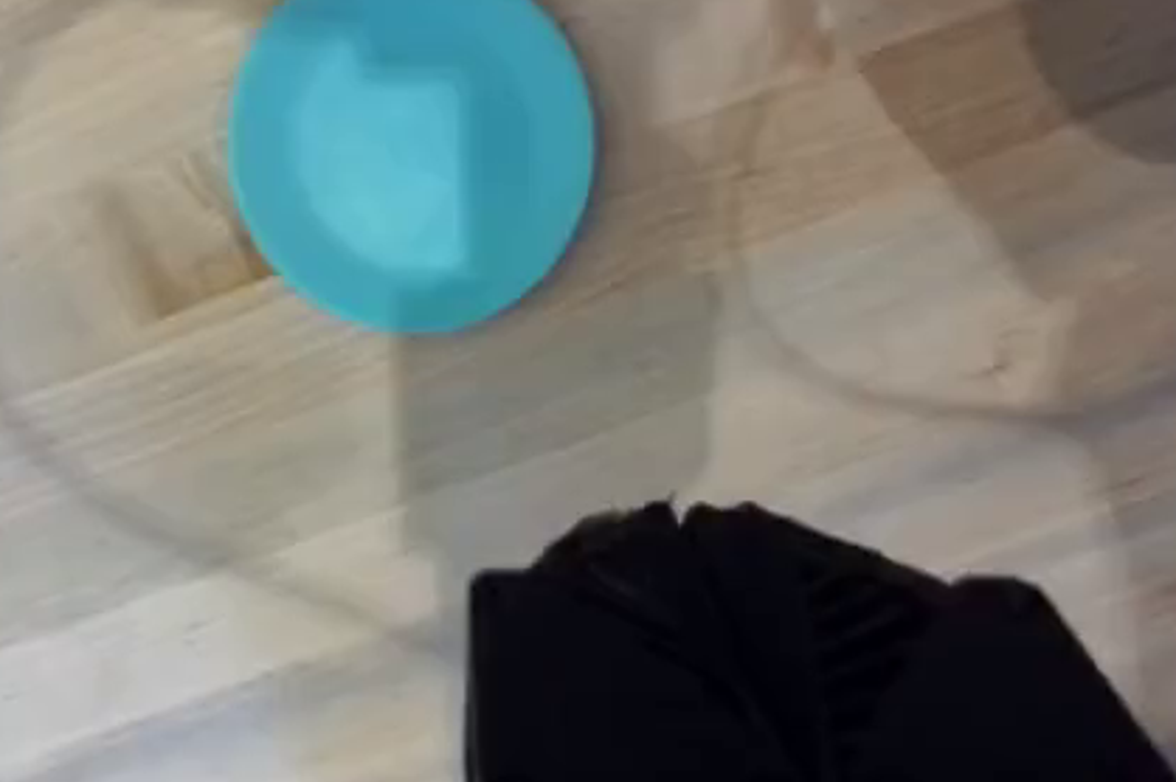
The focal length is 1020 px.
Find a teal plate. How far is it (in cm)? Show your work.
Pixel: (412, 136)
Opposite edges: (226, 142), (597, 142)
Apparent size = 597 - 226 = 371 px
Actual size ≈ 11.6 cm
Distance = focal length × actual size / apparent size = 1020 × 11.6 / 371 = 31.9 cm
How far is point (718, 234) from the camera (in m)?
0.345
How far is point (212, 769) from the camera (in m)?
0.396
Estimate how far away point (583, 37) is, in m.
0.323
